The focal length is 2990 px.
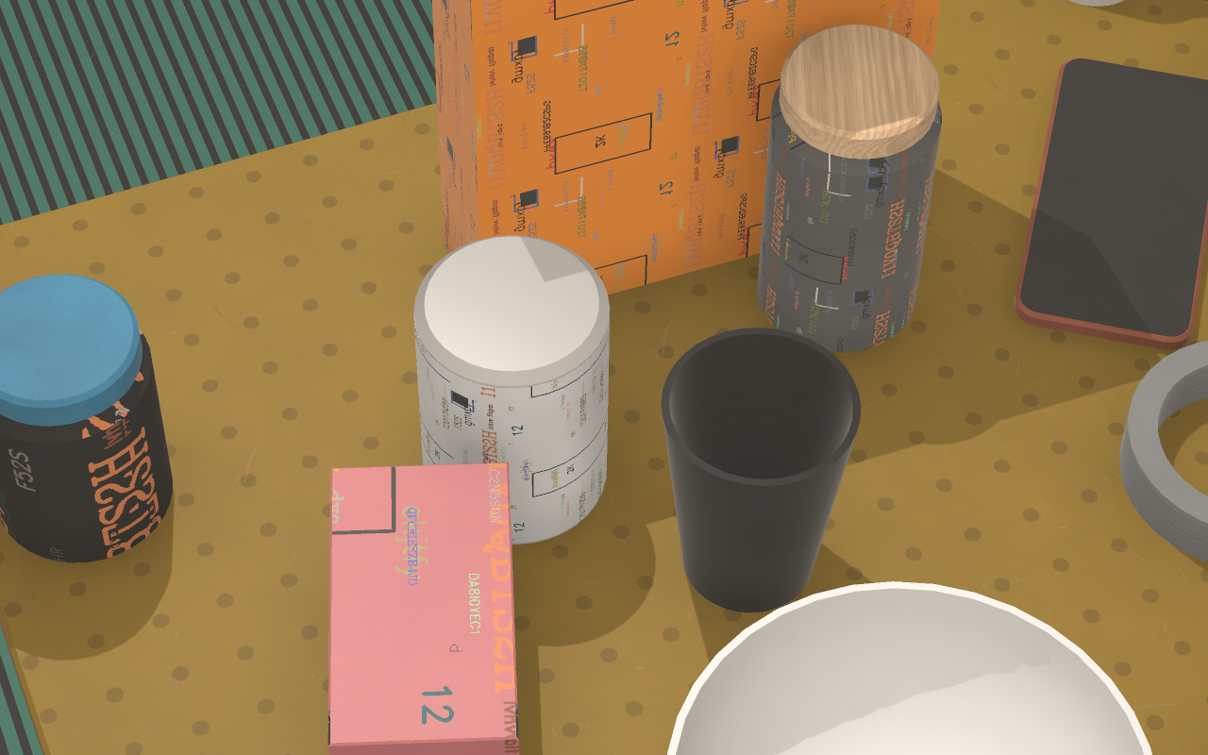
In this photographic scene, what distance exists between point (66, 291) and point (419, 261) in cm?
19.4

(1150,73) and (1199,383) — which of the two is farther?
(1150,73)

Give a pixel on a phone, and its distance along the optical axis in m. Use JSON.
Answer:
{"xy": [1119, 207], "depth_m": 1.296}

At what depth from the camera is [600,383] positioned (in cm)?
114.2

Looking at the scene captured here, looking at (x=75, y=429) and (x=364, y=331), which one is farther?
(x=364, y=331)

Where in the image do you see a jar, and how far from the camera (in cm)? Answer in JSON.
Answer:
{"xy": [77, 422], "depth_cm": 111.7}

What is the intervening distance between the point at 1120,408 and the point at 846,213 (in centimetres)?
15.3

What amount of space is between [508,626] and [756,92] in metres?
0.26

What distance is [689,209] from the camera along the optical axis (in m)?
1.25

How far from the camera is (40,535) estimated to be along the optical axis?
1167 mm

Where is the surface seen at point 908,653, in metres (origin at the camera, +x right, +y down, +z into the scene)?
(0.114, 0.104, 1.123)

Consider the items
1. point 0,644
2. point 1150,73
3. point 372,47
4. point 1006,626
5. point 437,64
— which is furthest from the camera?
point 372,47

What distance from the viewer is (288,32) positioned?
8.387 feet

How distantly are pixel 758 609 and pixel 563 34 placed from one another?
23.6 centimetres

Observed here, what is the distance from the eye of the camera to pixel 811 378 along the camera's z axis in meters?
1.14

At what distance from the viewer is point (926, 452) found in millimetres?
1224

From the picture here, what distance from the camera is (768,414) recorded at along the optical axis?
1.16 metres

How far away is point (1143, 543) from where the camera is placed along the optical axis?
1.20m

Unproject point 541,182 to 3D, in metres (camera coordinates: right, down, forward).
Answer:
(-0.025, -0.078, 1.201)
